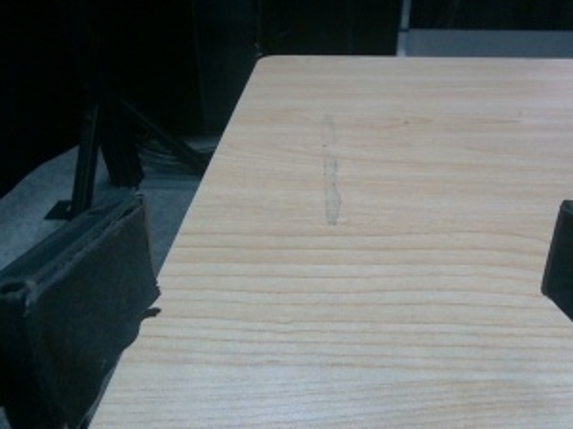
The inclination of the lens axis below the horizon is 35 degrees.
